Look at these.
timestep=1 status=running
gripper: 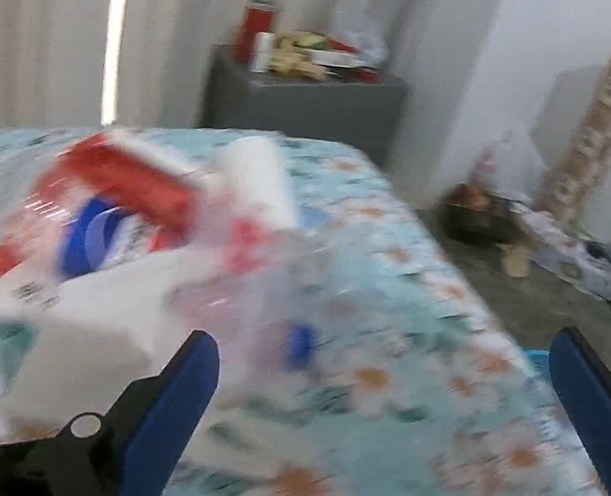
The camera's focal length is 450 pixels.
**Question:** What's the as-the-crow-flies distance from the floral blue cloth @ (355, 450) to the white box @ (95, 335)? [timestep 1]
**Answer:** Looks like 169 mm.

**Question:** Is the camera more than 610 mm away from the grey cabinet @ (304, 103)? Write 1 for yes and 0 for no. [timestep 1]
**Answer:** 1

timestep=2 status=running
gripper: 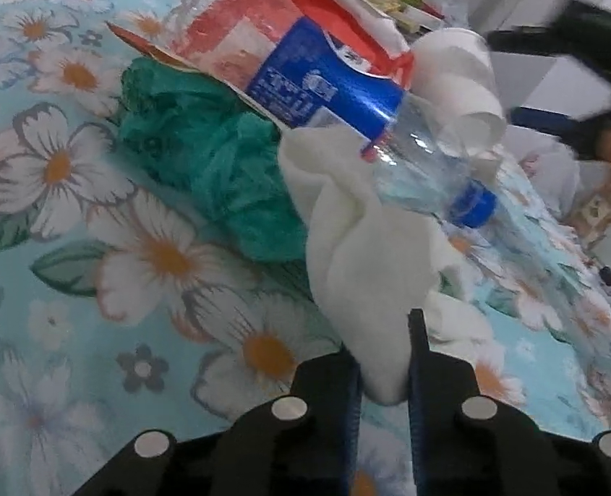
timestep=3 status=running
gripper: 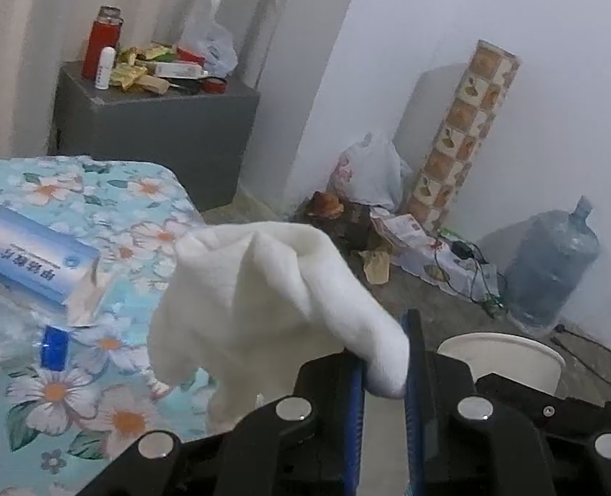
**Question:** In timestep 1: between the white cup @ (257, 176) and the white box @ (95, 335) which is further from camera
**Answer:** That's the white cup.

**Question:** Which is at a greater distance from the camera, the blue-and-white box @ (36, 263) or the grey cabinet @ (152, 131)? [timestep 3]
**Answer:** Probably the grey cabinet.

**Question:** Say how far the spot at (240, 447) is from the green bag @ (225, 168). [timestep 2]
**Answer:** They're about 131 mm apart.

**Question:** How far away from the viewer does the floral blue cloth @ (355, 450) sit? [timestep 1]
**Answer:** Its depth is about 261 mm.

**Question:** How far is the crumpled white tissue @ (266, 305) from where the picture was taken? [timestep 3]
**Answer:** The crumpled white tissue @ (266, 305) sits about 103 mm away.

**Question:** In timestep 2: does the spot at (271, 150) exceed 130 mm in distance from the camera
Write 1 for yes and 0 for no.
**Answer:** 1

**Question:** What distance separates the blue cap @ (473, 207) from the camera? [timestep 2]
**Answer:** Approximately 275 mm.

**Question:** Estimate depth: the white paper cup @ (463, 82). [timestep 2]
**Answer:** Around 264 mm.

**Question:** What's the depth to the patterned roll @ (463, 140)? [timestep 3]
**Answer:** Depth: 1400 mm.

